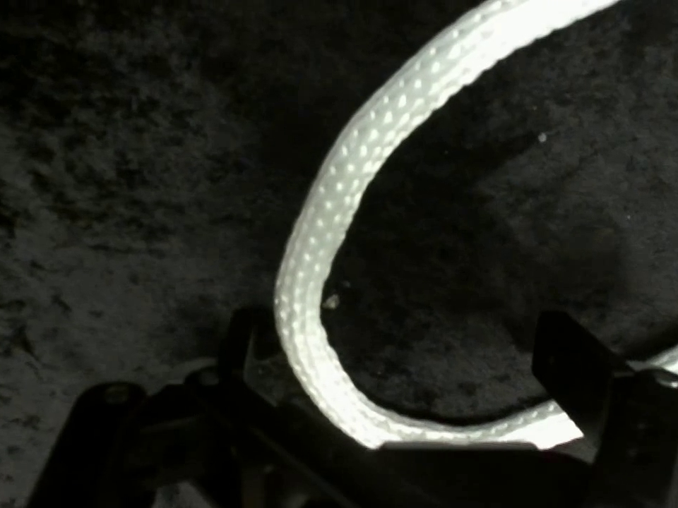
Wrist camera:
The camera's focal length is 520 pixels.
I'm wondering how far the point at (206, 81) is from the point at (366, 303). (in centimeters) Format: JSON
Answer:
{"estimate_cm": 8.0}
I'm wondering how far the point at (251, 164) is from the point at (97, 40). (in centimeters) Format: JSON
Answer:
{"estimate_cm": 4.9}
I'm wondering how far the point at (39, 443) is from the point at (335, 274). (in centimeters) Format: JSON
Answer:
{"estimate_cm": 11.9}
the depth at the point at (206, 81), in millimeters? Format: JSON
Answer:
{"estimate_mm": 134}
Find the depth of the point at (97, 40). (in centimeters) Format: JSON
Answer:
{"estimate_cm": 12.8}
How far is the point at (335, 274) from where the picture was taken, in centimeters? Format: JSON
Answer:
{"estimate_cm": 15.7}
